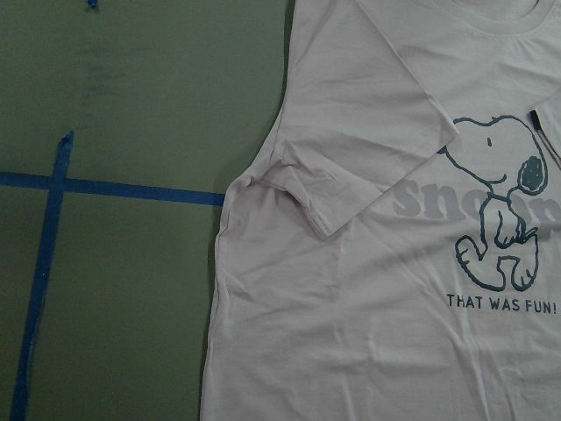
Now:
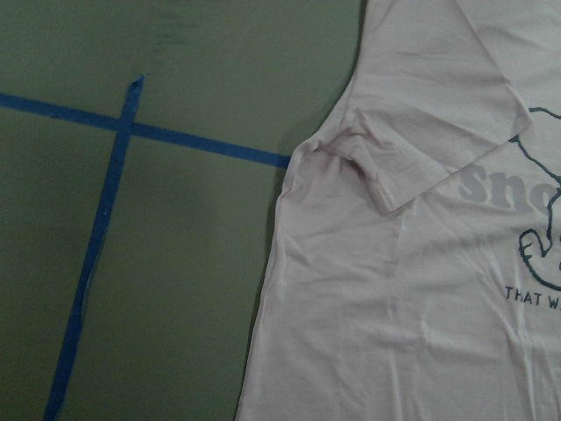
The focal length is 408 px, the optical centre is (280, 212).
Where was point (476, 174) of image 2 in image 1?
[408, 188]
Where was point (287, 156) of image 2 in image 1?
[223, 194]
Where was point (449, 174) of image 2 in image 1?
[382, 193]
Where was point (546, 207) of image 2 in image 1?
[478, 212]
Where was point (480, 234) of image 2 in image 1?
[418, 248]
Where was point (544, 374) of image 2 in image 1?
[494, 374]
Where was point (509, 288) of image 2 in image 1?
[451, 296]
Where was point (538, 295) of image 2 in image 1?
[479, 298]
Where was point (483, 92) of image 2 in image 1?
[408, 110]
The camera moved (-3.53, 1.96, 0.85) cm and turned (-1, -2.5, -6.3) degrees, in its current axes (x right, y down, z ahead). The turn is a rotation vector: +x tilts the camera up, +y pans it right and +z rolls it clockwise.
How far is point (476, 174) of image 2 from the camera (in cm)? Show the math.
Same point in image 1: (408, 188)
Lens distortion: small
With the camera's turn undone = (408, 188) rotated by (1, 2.5, 6.3) degrees = (430, 196)
Parallax in x = 430 - 476 = -46 px
Pixels from centre = 430 - 280 = 150 px
Depth = (focal length * move right - pixels from centre * move ahead) / parallax = (408 * (-3.53) - 150 * 0.85) / (-46) = (-1440.24 - 127.5) / (-46) = -1567.74 / (-46) = 34.1 cm
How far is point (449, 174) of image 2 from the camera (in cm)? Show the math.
Same point in image 1: (382, 193)
Lens distortion: small
With the camera's turn undone = (382, 193) rotated by (1, 2.5, 6.3) degrees = (403, 198)
Parallax in x = 403 - 449 = -46 px
Pixels from centre = 403 - 280 = 123 px
Depth = (focal length * move right - pixels from centre * move ahead) / parallax = (408 * (-3.53) - 123 * 0.85) / (-46) = (-1440.24 - 104.55) / (-46) = -1544.79 / (-46) = 33.6 cm
